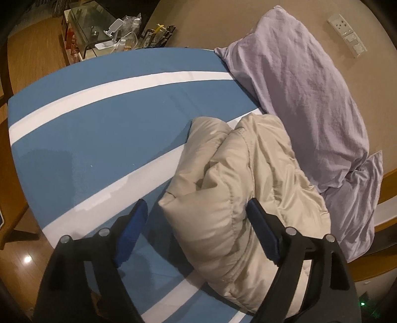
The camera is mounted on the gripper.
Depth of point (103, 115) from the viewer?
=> 0.148 metres
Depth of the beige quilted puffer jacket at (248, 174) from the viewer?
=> 0.121 metres
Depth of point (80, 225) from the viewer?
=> 0.100 metres
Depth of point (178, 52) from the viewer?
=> 0.278 metres
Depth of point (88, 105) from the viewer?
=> 0.140 metres
